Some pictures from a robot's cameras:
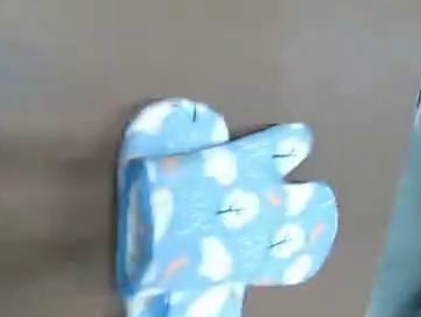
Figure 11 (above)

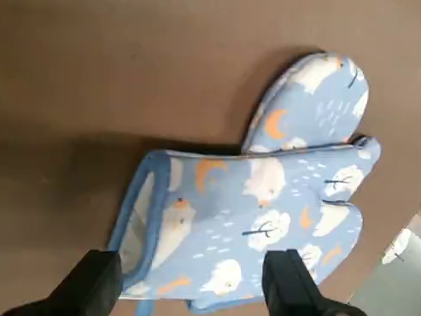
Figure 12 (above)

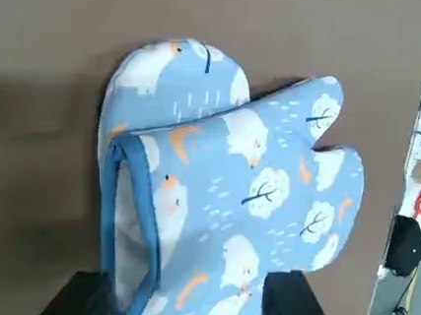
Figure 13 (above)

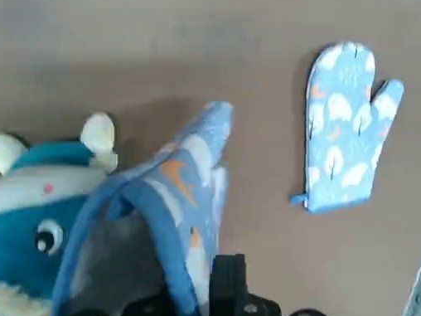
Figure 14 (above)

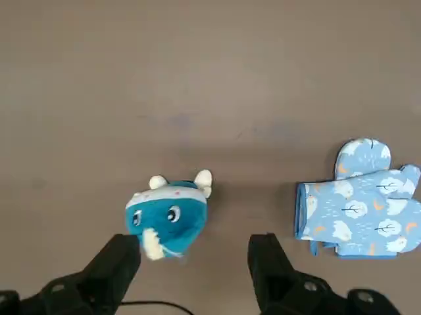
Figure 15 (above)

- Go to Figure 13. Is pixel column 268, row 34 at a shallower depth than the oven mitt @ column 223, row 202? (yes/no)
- no
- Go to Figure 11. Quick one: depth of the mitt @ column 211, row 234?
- 404 mm
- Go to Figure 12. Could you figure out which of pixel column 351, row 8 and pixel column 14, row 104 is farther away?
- pixel column 351, row 8
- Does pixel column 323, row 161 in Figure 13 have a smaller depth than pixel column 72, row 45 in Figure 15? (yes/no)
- yes
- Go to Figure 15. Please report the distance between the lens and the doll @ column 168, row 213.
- 388 mm
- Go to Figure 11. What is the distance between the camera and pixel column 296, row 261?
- 479 mm
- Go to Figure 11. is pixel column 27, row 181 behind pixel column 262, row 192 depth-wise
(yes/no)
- no
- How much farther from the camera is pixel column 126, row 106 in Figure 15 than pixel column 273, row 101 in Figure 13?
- 279 mm
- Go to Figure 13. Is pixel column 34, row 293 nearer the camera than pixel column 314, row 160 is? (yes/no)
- yes
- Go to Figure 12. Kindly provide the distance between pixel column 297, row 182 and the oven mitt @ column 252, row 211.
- 47 mm
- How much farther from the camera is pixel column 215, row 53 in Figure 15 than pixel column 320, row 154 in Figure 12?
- 247 mm
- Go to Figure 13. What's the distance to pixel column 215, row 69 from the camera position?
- 240 mm
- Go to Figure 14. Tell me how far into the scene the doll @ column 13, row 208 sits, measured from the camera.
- 227 mm
